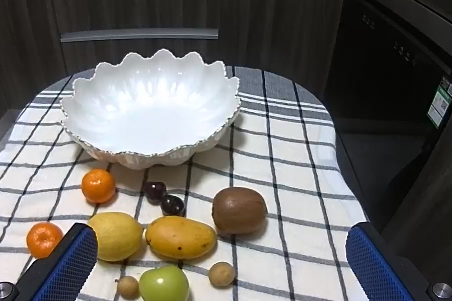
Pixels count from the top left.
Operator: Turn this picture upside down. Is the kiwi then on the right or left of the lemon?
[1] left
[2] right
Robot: 1
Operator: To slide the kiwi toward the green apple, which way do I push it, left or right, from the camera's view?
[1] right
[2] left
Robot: 2
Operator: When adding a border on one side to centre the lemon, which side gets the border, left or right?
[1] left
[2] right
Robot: 1
